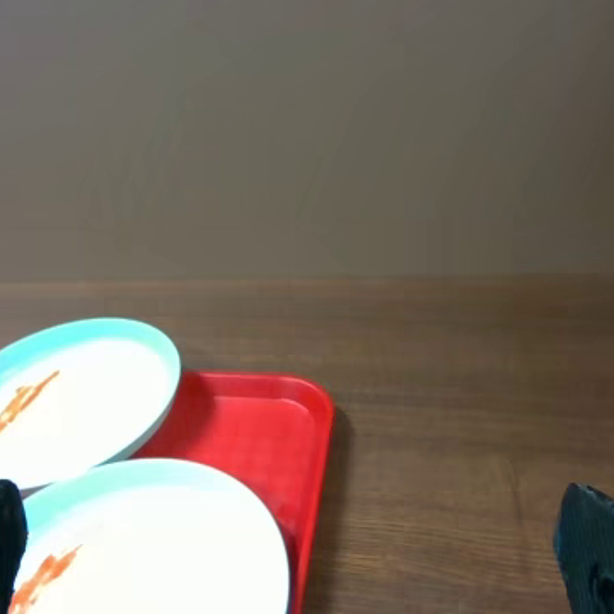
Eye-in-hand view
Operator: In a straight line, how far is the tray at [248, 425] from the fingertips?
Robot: 31.9 cm
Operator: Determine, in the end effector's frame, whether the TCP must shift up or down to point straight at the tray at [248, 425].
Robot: down
